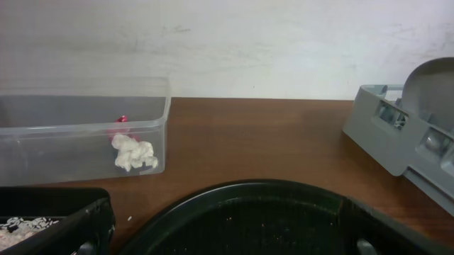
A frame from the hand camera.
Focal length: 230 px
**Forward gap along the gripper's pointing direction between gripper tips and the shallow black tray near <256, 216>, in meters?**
0.143 m.

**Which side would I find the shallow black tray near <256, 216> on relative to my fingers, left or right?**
Right.

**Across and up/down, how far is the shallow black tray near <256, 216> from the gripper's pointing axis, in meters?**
Right: 0.037 m / down: 0.157 m.

